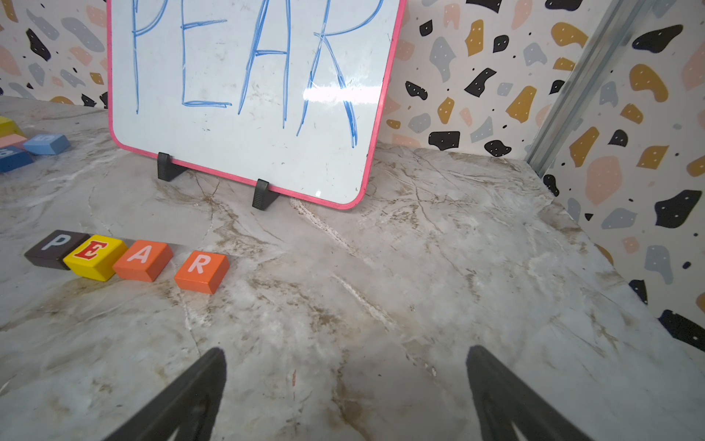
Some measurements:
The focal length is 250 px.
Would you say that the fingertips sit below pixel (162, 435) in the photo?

No.

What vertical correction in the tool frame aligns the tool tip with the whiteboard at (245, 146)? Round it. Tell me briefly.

Just 3 centimetres up.

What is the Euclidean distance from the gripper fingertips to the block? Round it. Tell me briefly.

I'd put it at 21 centimetres.

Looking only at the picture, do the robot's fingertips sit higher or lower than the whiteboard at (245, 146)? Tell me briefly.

The robot's fingertips are lower in the picture.

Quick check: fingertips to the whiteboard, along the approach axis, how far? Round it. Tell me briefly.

About 23 centimetres, forward only.

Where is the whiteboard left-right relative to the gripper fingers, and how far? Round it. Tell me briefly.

Something like 12 centimetres to the left.

